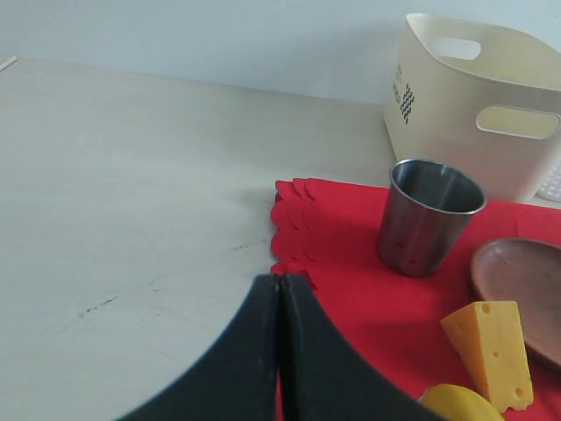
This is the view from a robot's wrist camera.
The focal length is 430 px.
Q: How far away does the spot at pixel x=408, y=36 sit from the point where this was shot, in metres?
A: approximately 0.516 metres
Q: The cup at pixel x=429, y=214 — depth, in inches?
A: approximately 12.5 inches
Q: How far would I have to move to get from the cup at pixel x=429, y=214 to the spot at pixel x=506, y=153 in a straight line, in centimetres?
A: approximately 16.9 centimetres
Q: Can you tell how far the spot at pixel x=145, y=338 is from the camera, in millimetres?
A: approximately 290 millimetres
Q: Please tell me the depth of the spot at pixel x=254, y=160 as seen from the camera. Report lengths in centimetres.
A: approximately 49.3 centimetres
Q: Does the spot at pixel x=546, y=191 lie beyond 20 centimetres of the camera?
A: yes
